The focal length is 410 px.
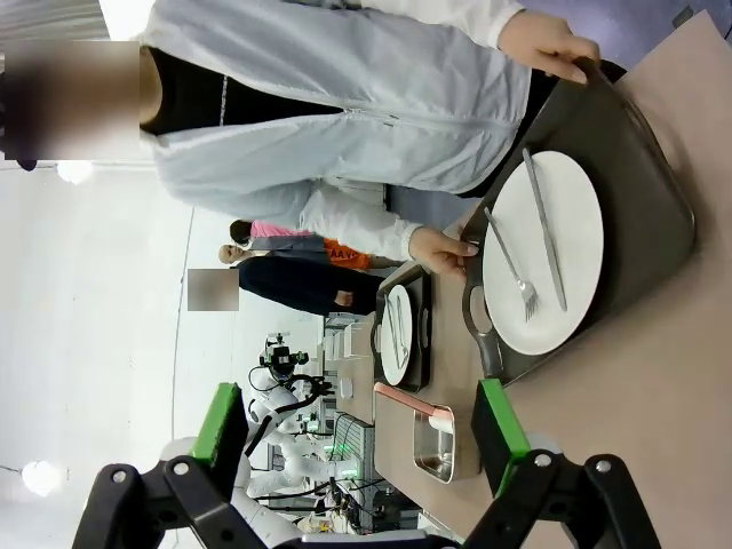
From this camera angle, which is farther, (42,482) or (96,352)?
(96,352)

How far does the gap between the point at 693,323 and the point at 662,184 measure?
5.07 inches

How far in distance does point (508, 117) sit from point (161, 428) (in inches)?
210.80

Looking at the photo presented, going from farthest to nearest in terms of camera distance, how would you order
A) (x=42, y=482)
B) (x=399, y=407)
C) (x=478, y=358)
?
(x=42, y=482)
(x=399, y=407)
(x=478, y=358)

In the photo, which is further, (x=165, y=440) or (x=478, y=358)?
(x=165, y=440)

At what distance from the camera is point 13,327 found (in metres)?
4.082

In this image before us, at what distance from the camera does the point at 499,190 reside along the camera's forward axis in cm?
60.4

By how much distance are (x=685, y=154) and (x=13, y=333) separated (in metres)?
6.349

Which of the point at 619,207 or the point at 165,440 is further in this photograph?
the point at 165,440

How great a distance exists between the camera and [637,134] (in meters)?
0.336

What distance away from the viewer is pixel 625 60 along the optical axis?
3.827 feet

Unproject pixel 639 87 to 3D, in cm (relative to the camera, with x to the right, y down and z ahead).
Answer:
(28.4, -20.2, 33.5)

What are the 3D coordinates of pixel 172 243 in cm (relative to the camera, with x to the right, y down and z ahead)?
(-261.6, -50.2, 512.8)

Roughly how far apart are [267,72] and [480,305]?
0.479 m

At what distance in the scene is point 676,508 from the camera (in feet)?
0.825

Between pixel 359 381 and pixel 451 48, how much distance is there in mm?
2018

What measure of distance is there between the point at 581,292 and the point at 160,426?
5395 millimetres

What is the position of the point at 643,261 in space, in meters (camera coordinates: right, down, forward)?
(0.261, -0.018, 0.334)

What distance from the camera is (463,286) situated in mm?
728

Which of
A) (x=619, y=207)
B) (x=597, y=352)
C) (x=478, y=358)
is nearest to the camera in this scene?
(x=619, y=207)

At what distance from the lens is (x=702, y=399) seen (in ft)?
0.837

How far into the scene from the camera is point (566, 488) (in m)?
0.097

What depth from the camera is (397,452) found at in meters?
1.004
